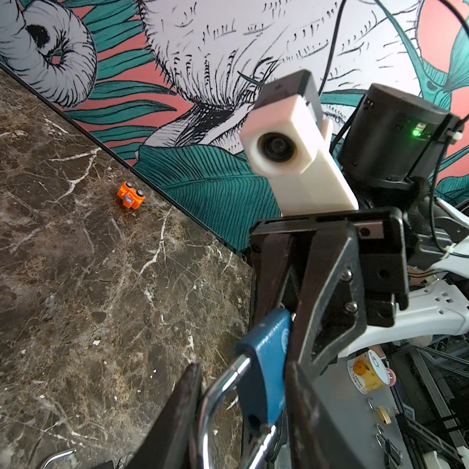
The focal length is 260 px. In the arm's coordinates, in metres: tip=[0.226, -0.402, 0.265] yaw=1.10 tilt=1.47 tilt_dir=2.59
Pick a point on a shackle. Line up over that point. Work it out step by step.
Shackle: at (210, 398)
Where the gripper would land: (235, 381)
Offset right in the picture ≈ -0.009 m
Offset up in the picture ≈ -0.008 m
Picture right, in the arm's axes = (cos(yaw), sin(yaw)) = (cos(1.10), sin(1.10)) = (0.454, 0.891)
Picture up, in the arm's axes = (-sin(yaw), cos(yaw)) = (-0.891, 0.454)
Move = offset right × picture right + offset up × picture up = -0.009 × (0.454, 0.891) + (-0.008) × (-0.891, 0.454) = (0.003, -0.012) m
Target = tip + move = (0.226, -0.402) + (0.003, -0.012) = (0.229, -0.414) m
Length of the move = √(0.003² + (-0.012)²) = 0.012 m
Lined up to begin with (within 0.02 m)? 0.012 < 0.02, so yes
